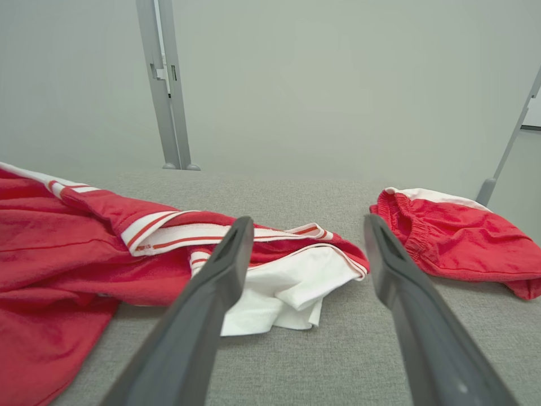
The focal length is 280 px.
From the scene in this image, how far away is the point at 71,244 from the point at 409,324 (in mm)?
238

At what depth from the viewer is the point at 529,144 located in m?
2.246

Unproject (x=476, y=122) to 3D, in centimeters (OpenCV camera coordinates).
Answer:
(59.2, -23.2, 74.0)

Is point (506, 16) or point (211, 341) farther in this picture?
point (506, 16)

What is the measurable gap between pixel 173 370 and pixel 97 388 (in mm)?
186

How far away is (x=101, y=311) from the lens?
22.6cm

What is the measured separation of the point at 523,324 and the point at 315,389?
208 mm

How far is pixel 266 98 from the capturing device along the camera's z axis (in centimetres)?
73.8

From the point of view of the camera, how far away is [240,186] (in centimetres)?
43.6

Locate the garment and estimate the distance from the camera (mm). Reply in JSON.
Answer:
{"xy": [49, 237], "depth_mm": 218}

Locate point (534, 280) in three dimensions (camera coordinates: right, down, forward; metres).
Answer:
(0.261, 0.077, 0.246)

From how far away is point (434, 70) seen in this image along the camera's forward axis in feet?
2.231

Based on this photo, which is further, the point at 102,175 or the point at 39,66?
the point at 39,66

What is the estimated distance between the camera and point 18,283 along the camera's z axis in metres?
0.195

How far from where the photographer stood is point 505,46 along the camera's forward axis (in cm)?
64.0

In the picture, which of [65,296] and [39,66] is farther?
[39,66]

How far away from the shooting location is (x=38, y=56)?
714 millimetres

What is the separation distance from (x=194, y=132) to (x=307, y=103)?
0.321 metres
